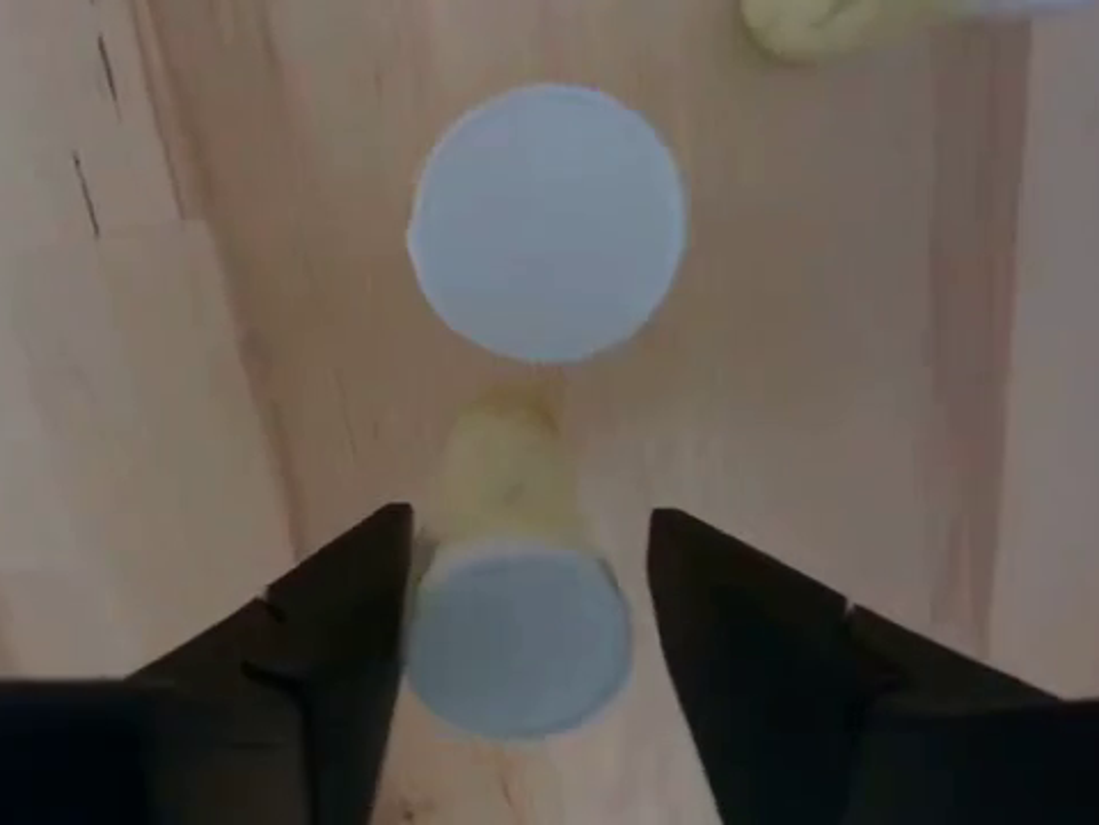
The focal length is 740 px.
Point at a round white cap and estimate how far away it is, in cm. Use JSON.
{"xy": [520, 617], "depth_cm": 8.0}
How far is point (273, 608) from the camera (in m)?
0.072
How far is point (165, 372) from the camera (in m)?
0.139
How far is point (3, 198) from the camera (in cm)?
13.0
